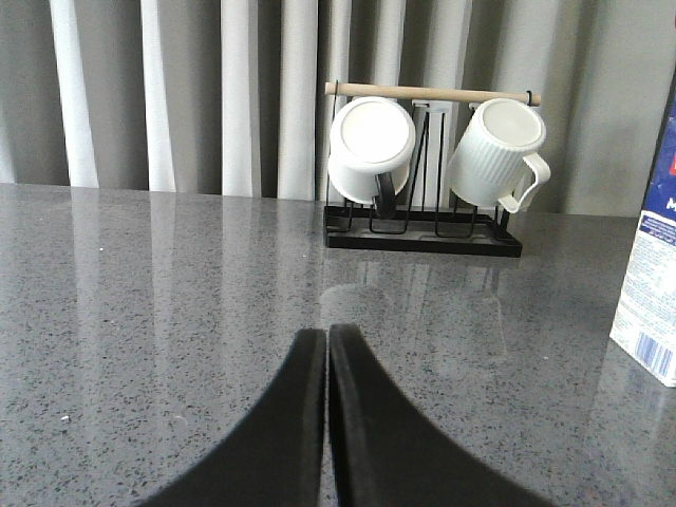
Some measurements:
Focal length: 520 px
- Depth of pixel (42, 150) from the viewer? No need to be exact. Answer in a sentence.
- Along the camera's viewing axis, pixel (42, 150) is 31 inches out.
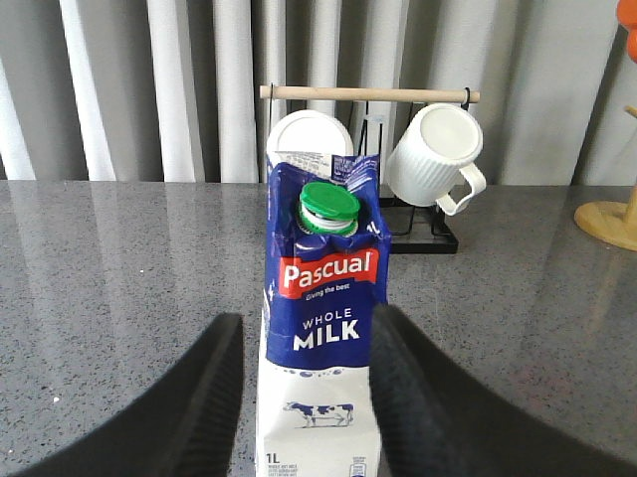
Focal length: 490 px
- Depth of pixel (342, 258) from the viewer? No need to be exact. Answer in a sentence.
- Along the camera's viewing axis, pixel (342, 258) is 9 inches out.
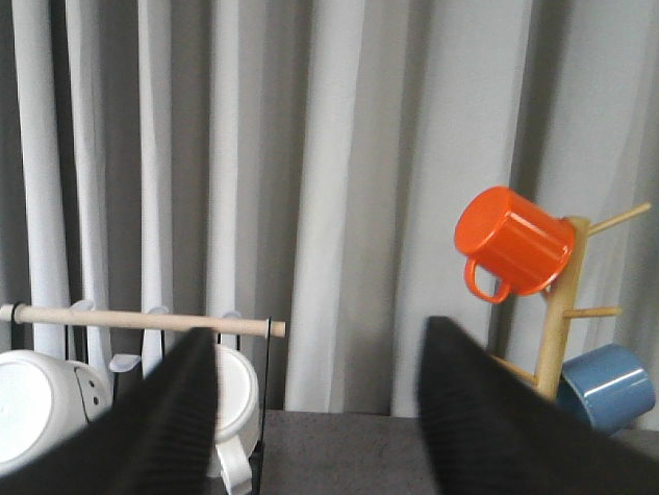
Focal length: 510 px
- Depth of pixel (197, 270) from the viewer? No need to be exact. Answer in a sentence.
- Along the camera's viewing axis, pixel (197, 270) is 24 inches out.
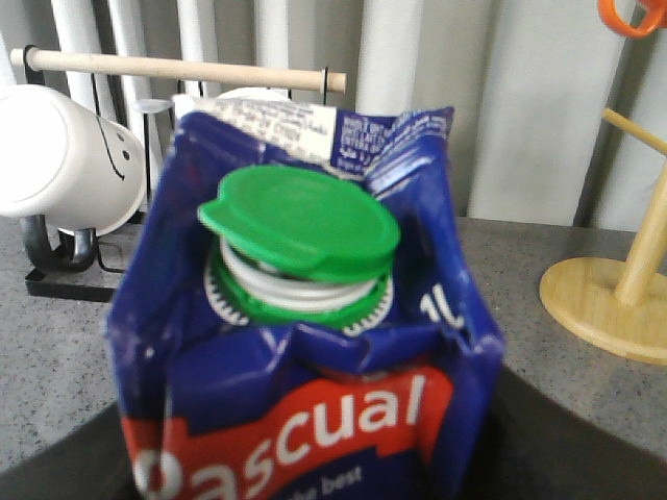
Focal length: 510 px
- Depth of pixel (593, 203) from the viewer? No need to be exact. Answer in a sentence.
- Along the camera's viewing axis, pixel (593, 203) is 22 inches out.
